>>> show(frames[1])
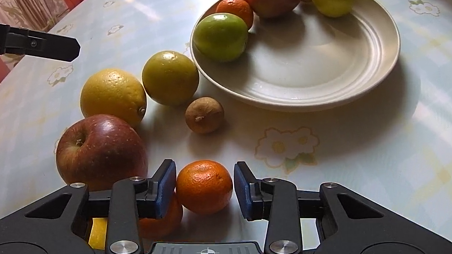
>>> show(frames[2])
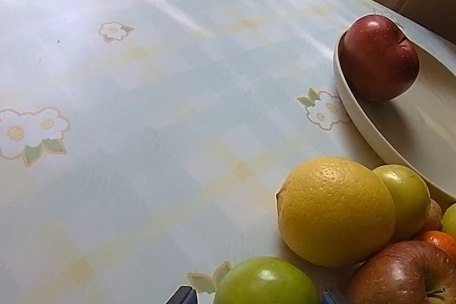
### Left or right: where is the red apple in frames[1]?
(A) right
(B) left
B

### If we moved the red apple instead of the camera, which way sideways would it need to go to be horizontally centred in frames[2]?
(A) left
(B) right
A

